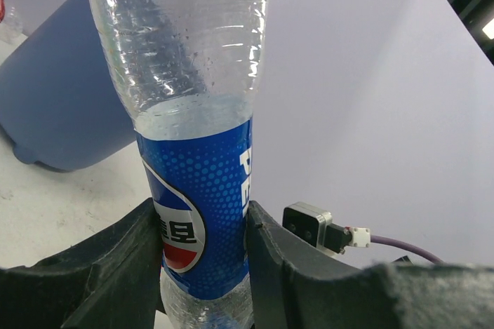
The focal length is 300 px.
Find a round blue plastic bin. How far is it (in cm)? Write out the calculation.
Pixel: (61, 114)
Edges: (32, 33), (80, 168)
Apparent size = √((80 - 32)² + (168 - 33)²) = 143 px
Physical size ≈ 20.1 cm
Depth = focal length · physical size / apparent size = 300 · 20.1 / 143 = 42.2 cm
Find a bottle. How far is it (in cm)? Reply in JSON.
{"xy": [183, 43], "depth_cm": 9.0}
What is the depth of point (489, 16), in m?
2.35
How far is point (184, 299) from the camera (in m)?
0.14
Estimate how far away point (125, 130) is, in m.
0.44
